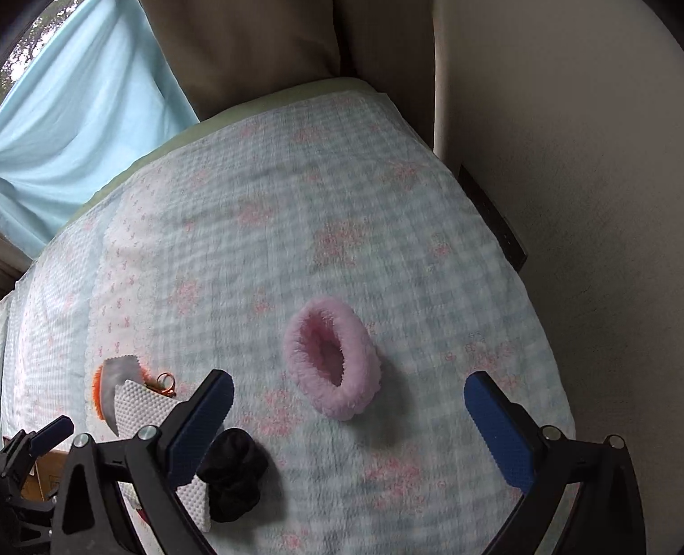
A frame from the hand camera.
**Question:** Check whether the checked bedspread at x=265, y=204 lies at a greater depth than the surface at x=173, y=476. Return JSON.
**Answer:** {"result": true}

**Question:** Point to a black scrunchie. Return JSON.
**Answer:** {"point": [232, 482]}

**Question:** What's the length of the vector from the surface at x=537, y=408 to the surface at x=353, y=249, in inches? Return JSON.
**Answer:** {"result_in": 8.1}

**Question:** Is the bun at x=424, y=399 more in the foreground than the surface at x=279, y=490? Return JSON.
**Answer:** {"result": null}

